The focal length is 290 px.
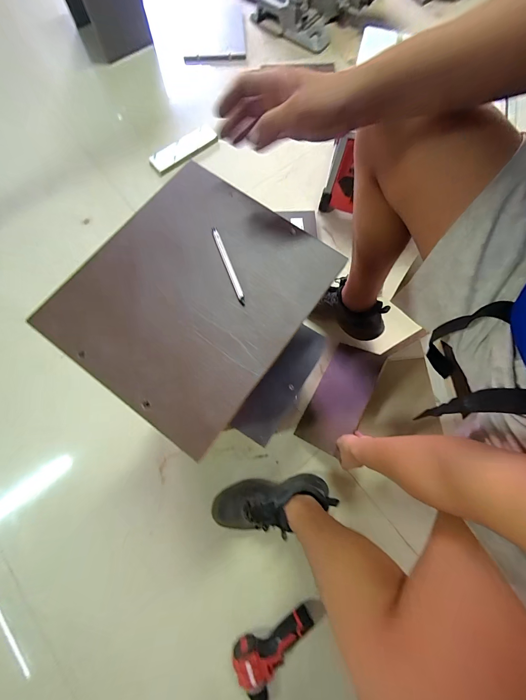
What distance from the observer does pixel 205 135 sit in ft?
3.459

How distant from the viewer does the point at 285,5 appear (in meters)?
1.176

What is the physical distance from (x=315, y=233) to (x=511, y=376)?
78.8 cm

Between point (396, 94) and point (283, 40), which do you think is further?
point (283, 40)

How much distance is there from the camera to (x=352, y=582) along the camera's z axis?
0.389 metres

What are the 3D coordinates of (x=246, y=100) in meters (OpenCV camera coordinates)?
(-0.019, -0.282, 0.324)

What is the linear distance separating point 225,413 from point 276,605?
26.16 inches

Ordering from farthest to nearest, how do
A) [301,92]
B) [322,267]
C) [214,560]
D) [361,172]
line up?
[214,560] > [361,172] > [322,267] > [301,92]

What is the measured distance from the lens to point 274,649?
0.649m

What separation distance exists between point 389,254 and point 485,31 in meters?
0.327

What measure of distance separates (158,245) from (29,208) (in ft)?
3.423

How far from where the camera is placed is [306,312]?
344 millimetres

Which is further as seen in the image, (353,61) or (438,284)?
(353,61)

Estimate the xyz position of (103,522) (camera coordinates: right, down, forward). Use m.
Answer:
(-0.409, 0.444, 0.734)

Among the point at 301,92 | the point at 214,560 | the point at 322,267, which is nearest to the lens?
the point at 301,92

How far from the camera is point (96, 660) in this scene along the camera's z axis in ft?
2.186

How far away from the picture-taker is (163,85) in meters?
1.254

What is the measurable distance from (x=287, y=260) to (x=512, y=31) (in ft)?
0.926

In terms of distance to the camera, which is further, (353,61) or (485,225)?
(353,61)

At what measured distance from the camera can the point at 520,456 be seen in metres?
0.267

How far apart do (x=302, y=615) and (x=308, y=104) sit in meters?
0.954

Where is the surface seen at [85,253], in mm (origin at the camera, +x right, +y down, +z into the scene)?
(-602, -327, 973)

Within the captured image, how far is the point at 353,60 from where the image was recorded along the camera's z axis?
4.097 feet
